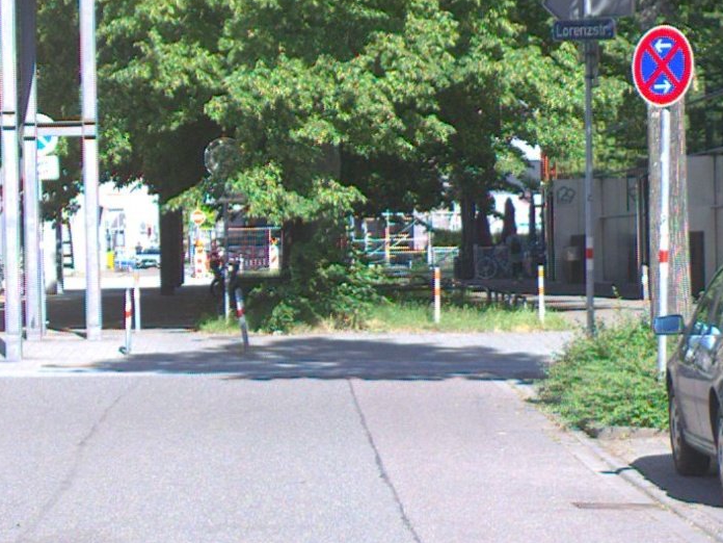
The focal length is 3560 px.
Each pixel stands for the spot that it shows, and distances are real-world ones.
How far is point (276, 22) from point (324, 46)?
0.83m

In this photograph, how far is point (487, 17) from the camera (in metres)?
52.7

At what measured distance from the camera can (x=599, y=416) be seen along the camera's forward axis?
2744 centimetres

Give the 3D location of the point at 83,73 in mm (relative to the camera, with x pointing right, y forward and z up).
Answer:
(-4193, 53689, 2962)

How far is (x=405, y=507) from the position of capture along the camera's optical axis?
2051 cm

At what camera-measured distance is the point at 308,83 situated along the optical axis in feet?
161

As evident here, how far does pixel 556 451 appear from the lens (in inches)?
996

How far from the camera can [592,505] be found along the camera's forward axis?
68.1ft

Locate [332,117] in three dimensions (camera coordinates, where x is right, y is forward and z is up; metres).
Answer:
(-0.40, 49.41, 2.12)

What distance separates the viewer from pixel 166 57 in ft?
178

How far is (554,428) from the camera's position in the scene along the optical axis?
27.5 meters

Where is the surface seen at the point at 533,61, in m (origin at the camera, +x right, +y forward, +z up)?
(2.46, 50.91, 2.97)

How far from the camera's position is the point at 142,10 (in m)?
52.3
